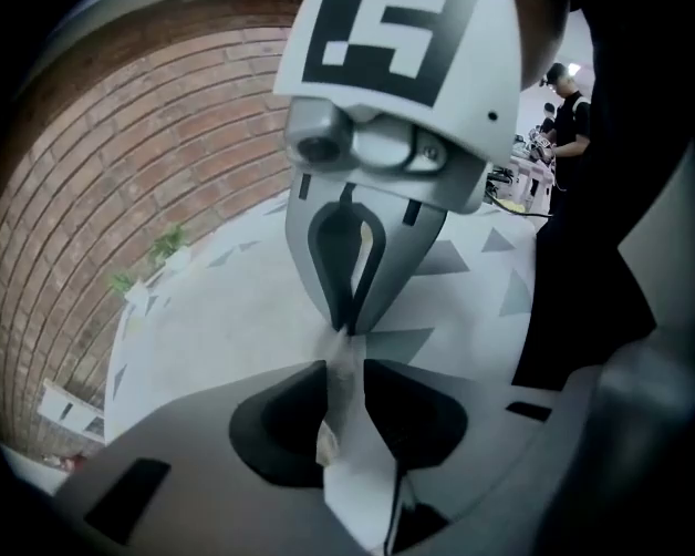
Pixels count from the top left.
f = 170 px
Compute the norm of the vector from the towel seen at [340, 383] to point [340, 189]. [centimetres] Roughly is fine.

13 cm

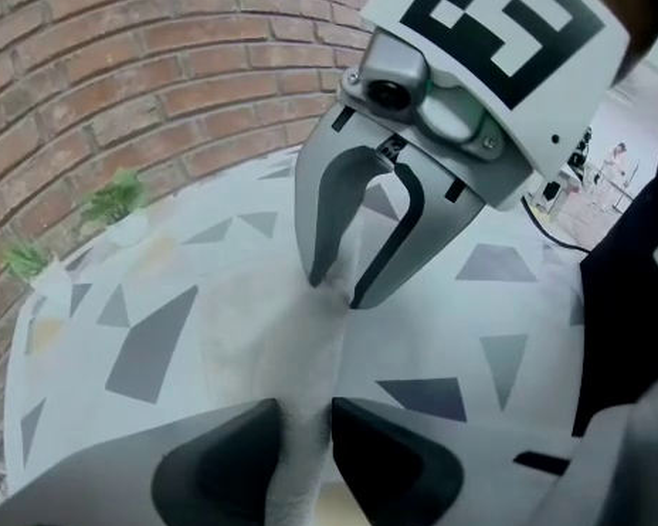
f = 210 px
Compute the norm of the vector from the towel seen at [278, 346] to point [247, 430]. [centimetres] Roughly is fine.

8 cm

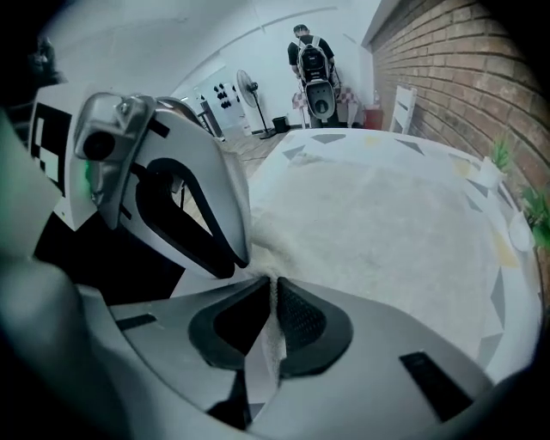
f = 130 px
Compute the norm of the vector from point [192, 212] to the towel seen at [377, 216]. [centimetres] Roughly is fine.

195 cm

